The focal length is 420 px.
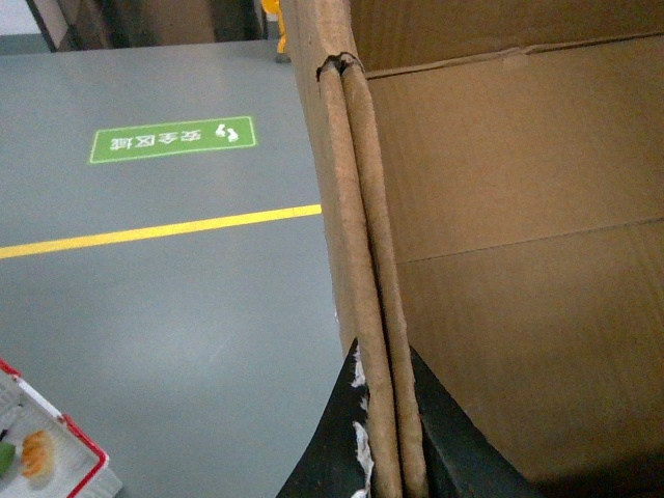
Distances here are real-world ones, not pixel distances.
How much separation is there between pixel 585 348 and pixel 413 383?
225 mm

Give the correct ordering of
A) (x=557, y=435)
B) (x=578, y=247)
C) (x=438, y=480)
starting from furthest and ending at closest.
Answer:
(x=578, y=247) → (x=557, y=435) → (x=438, y=480)

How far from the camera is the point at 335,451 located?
62 mm

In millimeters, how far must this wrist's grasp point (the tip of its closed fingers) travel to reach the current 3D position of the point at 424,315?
159

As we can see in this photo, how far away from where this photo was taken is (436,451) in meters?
0.064

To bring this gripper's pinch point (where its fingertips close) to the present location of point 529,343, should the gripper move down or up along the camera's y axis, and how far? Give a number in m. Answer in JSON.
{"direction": "down", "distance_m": 0.029}

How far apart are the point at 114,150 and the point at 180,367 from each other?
3.732ft

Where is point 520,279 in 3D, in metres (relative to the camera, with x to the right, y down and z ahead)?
(0.112, 0.014, 0.262)

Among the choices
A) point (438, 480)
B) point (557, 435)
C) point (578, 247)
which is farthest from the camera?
point (578, 247)

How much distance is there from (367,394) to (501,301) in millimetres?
209

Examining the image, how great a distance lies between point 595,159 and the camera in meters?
0.288

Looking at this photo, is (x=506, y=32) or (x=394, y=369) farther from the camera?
(x=506, y=32)

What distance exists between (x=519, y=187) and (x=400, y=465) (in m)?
0.248

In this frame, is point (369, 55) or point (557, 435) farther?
point (369, 55)

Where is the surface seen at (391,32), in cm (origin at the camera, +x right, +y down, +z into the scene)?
(3.3, -14.8, 27.3)

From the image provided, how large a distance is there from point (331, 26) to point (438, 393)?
3.06 inches

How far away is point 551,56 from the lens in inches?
12.29

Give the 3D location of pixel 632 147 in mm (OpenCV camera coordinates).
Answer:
(203, -77, 290)

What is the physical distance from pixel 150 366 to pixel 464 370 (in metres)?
1.199

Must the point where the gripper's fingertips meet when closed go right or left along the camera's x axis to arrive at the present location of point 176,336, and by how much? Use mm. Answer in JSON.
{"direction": "left", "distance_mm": 519}

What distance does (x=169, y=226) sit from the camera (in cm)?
157.5

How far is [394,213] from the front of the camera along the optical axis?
27.4cm

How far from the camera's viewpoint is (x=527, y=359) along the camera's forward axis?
0.813 feet

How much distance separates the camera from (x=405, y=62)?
0.987 ft

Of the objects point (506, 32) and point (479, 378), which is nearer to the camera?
point (479, 378)

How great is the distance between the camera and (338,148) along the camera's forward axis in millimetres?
78

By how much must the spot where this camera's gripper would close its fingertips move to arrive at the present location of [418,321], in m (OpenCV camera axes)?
(0.038, 0.015, 0.152)
